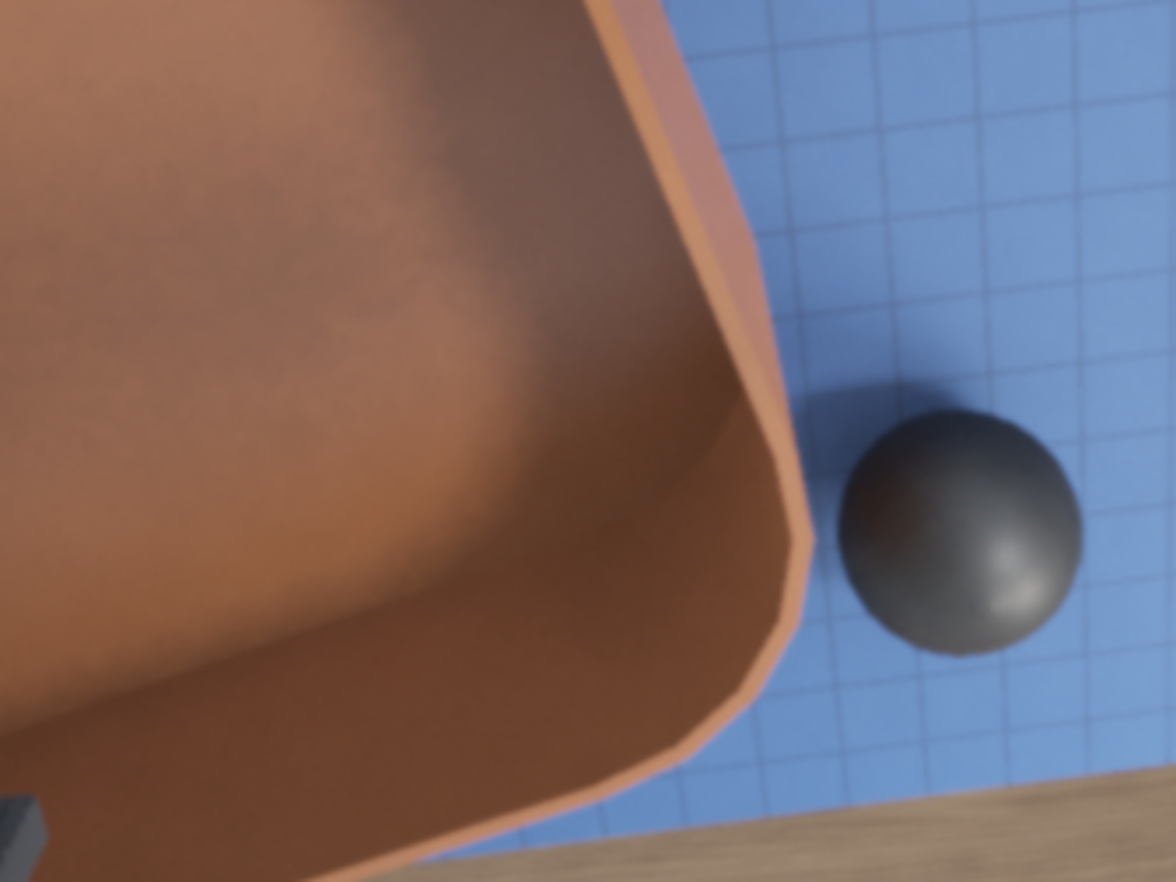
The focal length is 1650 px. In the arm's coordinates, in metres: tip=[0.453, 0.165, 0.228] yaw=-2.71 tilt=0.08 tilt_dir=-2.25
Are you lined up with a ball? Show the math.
Ball: pixel (960, 533)
Spot straight below the gripper: (683, 118)
Offset right in the image ≈ 0.038 m
Offset up in the image ≈ -0.056 m
Image right, in the arm's axes = (cos(yaw), sin(yaw)) = (cos(-2.71), sin(-2.71)) = (-0.908, -0.418)
Image up, in the arm's axes = (-sin(yaw), cos(yaw)) = (0.418, -0.908)
Move = offset right × image right + offset up × image up = 0.038 × (-0.908, -0.418) + (-0.056) × (0.418, -0.908) = (-0.058, 0.035) m
Target = tip + move = (0.453, 0.165) + (-0.058, 0.035) = (0.395, 0.200) m
Distance to move = √((-0.058)² + 0.035²) = 0.068 m
Lined up (within 0.02 m)? 0.068 ≥ 0.02, so no
